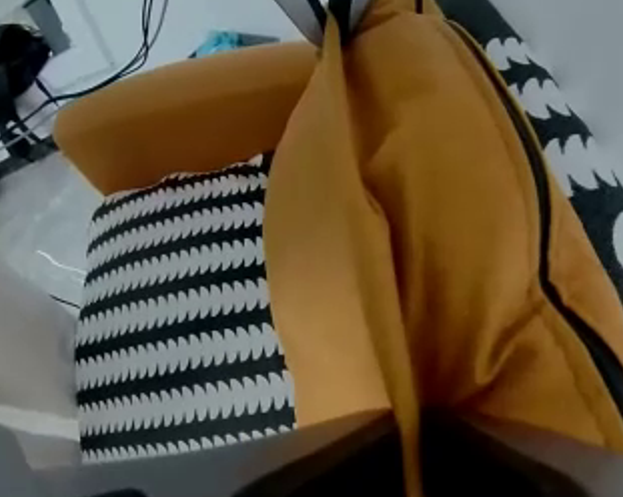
How much distance separates the camera from point (423, 5)? Tell me briefly. From where the picture was taken, point (423, 5) is about 175mm away.
Need to know the nearer one: point (611, 147) or point (215, 37). Tell me briefly. Comparing point (611, 147) and point (215, 37), the smaller distance from the camera belongs to point (611, 147).
Figure out whether point (547, 85) or point (621, 159) is nearer the camera. Tell me briefly. Comparing how far point (621, 159) and point (547, 85) are from the camera, the nearer is point (621, 159).
farther from camera: point (241, 397) than point (187, 163)? True or false? false
distance point (215, 37) and point (423, 5)
Tell me briefly. A string stretched from point (215, 37) to point (423, 5) would measure 1014mm.
